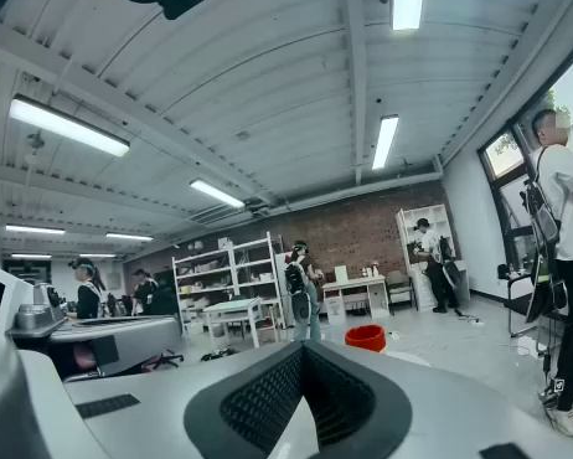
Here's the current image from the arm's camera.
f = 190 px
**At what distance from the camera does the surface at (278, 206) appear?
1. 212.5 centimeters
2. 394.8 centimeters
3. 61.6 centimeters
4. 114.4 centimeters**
2

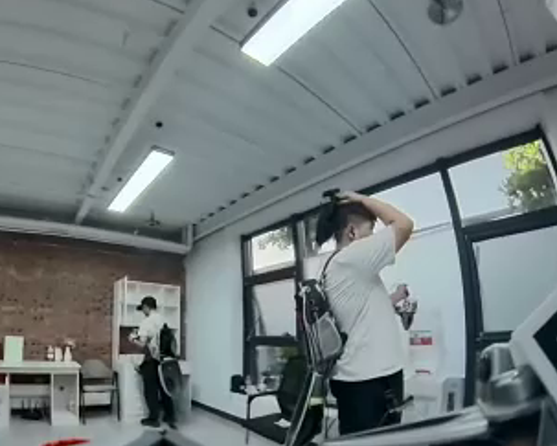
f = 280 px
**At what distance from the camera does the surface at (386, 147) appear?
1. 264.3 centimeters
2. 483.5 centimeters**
1

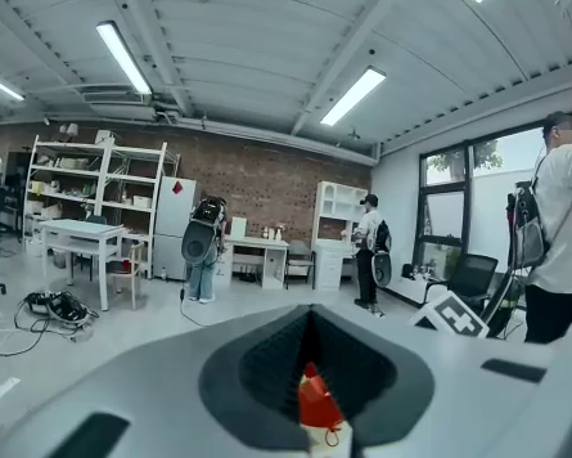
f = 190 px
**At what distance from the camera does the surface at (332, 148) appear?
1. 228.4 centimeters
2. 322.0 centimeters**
2

